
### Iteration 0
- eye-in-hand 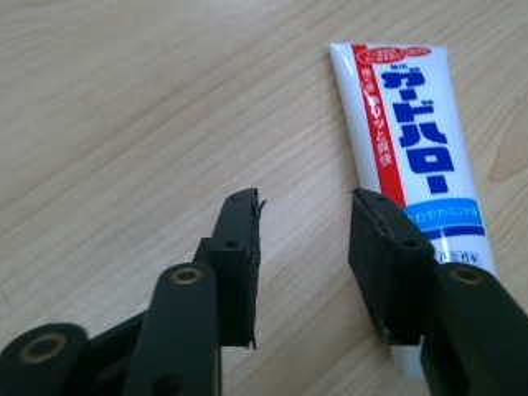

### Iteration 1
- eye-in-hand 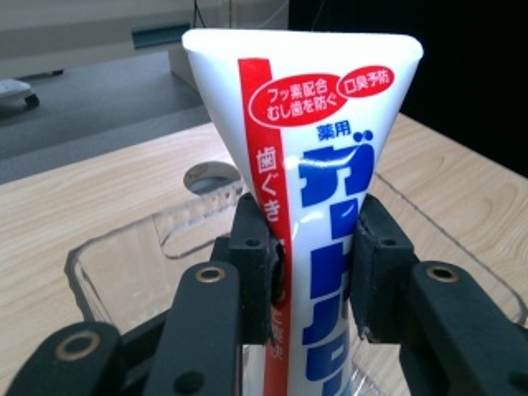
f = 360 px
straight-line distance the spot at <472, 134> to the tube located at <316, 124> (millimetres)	787
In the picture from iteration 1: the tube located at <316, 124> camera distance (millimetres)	80
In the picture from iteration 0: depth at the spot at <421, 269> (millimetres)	74
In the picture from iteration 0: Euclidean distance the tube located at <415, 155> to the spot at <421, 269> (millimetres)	73
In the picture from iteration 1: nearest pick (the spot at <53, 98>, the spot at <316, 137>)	spot at <316, 137>
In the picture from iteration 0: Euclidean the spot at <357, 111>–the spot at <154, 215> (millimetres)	99
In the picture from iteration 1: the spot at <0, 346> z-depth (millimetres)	196
